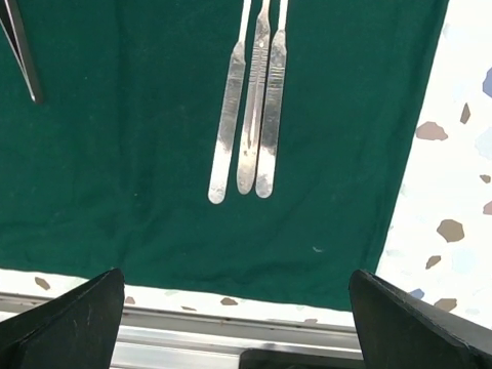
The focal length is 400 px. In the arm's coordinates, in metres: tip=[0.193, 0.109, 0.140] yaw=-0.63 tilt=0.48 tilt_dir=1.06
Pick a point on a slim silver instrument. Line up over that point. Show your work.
Slim silver instrument: at (278, 48)
Spot straight below the gripper: (250, 181)
Error right in the picture: about 0.015 m
Error up in the picture: about 0.081 m
Picture right, in the arm's axes = (cos(yaw), sin(yaw)) = (cos(-0.63), sin(-0.63)) = (0.808, -0.589)
Picture up, in the arm's axes = (-sin(yaw), cos(yaw)) = (0.589, 0.808)
Move = error right * picture right + error up * picture up = 0.015 * (0.808, -0.589) + 0.081 * (0.589, 0.808) = (0.060, 0.057) m
Goal = tip + move = (0.193, 0.109) + (0.060, 0.057) = (0.253, 0.166) m
Length of the move = sqrt(0.060^2 + 0.057^2) = 0.083 m
Lined up already (within 0.02 m)? 0.083 >= 0.02, so no
